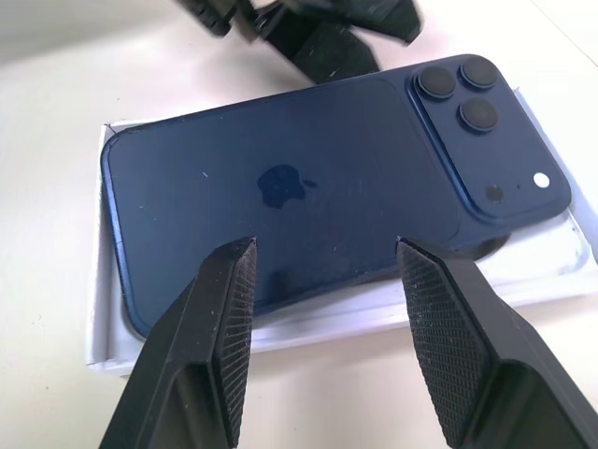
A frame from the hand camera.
Query: Depth to pixel 275,178, please. Use a full sentence.
Result: The depth of pixel 275,178 is 136 millimetres.
Query: what is distance of pixel 253,219 to the camera
Use a full sentence.
Result: From where the picture was taken, pixel 253,219 is about 128 millimetres away.
Query: Compute the depth of pixel 283,291 in camera coordinates. Use a full sentence.
Result: In this image, the depth of pixel 283,291 is roughly 124 millimetres.
Query: How far is it from pixel 283,291 over to pixel 100,305? Use a full sentence.
Result: The real-world distance between pixel 283,291 and pixel 100,305 is approximately 67 millimetres.
Query: Along the viewing direction, how far away is pixel 467,398? Use a full sentence.
Result: The estimated depth of pixel 467,398 from the camera is 63 millimetres.
Query: how far is pixel 216,336 from pixel 307,183 in real life
Use a full sentence.
Result: Taking depth into account, pixel 307,183 and pixel 216,336 are 84 millimetres apart.
Query: Let me know the depth of pixel 307,183. Use a full sentence.
Result: The range from the camera to pixel 307,183 is 136 millimetres.
